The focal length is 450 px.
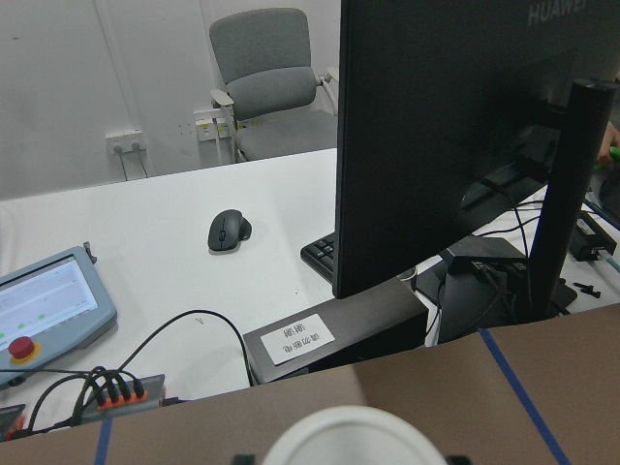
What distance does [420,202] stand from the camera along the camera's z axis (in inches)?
18.82

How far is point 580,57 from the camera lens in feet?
1.67

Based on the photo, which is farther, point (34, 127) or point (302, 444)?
point (34, 127)

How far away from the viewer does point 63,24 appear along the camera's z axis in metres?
1.85

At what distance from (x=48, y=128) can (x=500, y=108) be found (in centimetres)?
218.2

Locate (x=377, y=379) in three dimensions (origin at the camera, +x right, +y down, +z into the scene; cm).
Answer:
(6.7, 15.1, 45.6)

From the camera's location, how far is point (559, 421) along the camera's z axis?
40.8 centimetres

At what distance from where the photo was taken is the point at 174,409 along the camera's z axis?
444 millimetres

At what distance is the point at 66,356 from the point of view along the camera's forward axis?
632 millimetres

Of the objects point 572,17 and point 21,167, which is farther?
point 21,167

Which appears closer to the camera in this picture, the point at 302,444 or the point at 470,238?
the point at 302,444

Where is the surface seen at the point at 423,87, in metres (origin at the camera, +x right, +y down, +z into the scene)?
(0.097, -0.124, 0.387)

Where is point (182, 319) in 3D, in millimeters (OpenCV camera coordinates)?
(-195, 134, 680)

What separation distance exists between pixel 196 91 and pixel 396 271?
6.143 ft

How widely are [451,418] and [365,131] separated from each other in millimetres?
276

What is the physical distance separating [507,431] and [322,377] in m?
0.18

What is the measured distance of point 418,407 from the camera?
1.408 ft

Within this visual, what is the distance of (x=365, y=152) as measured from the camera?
15.46 inches

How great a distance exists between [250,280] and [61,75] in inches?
69.12

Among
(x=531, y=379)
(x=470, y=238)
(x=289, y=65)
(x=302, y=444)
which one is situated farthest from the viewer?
(x=289, y=65)

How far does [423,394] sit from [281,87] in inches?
69.86

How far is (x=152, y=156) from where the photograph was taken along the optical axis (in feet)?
7.46

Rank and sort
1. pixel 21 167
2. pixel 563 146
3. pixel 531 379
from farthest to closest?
pixel 21 167 → pixel 563 146 → pixel 531 379
